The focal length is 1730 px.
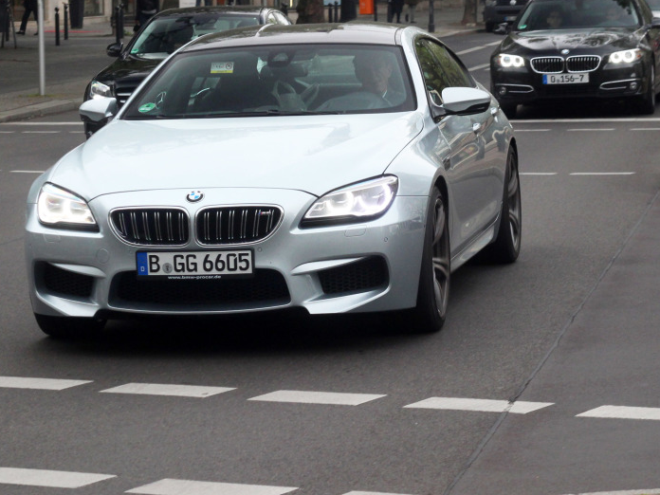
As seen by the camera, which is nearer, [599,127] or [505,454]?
[505,454]

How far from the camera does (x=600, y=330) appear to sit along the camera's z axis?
8364 mm

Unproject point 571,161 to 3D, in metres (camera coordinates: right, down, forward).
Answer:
(2.33, -0.83, 16.89)

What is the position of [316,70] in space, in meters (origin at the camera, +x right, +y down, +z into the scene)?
(-0.07, -0.94, 9.20)

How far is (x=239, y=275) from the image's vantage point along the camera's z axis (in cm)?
757

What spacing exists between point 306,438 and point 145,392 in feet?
3.63

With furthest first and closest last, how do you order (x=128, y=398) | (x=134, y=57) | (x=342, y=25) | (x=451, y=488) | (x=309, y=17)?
1. (x=309, y=17)
2. (x=134, y=57)
3. (x=342, y=25)
4. (x=128, y=398)
5. (x=451, y=488)

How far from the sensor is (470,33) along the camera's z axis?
5487 centimetres

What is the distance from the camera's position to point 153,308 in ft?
25.3

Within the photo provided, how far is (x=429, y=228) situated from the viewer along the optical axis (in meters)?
7.97

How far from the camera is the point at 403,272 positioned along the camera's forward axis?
308 inches

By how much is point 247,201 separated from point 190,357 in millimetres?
825

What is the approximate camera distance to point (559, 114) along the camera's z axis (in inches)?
906

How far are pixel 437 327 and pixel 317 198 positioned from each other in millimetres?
1036

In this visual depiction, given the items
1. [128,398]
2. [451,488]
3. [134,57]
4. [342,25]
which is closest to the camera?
[451,488]

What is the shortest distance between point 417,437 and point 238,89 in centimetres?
336

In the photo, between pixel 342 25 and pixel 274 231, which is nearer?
pixel 274 231

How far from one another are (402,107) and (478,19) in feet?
192

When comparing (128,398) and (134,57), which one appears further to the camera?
(134,57)

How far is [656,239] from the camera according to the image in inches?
453

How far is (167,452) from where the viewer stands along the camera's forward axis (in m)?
6.12

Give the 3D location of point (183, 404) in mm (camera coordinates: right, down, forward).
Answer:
(-585, 628, 6916)

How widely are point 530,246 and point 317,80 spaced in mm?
2697
